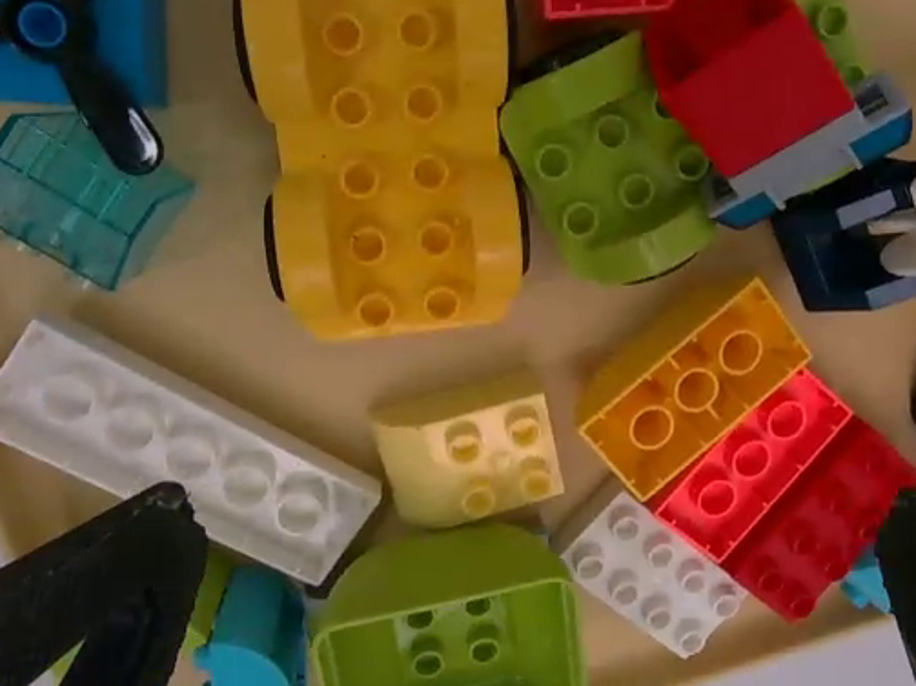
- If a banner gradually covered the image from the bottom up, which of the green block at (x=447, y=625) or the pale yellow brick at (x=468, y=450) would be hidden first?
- The green block.
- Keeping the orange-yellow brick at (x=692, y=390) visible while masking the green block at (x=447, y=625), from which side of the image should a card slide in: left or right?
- Left.
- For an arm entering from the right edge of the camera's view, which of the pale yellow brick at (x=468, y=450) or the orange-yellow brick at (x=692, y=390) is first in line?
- The orange-yellow brick.
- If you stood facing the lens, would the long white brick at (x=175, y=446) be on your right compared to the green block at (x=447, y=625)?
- Yes.
